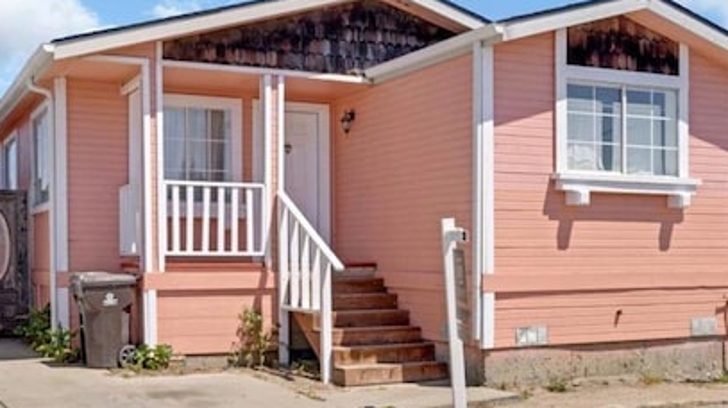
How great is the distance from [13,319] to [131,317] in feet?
12.0

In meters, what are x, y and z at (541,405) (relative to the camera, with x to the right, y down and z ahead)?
(1.69, 1.92, 9.82)

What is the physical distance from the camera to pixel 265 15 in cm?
1201

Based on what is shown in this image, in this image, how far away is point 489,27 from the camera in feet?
34.0

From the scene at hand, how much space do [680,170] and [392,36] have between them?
158 inches

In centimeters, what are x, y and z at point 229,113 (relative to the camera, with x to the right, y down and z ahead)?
(-172, -116, 1311)

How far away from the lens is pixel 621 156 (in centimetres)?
1130

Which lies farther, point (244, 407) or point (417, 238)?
point (417, 238)

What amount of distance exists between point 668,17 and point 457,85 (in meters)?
2.52

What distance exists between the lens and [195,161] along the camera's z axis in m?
12.9

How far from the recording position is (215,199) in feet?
42.1

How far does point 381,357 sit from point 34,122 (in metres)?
6.42

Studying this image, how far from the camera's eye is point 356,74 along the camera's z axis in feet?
41.9

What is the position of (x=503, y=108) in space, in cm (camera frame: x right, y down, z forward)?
(146, -100, 1072)

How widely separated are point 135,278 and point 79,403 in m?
2.41

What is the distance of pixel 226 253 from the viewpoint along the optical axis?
465 inches

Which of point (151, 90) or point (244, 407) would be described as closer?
point (244, 407)

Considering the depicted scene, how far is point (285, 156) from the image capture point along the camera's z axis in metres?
13.6

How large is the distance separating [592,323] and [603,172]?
1.66 metres

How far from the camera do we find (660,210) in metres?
11.6
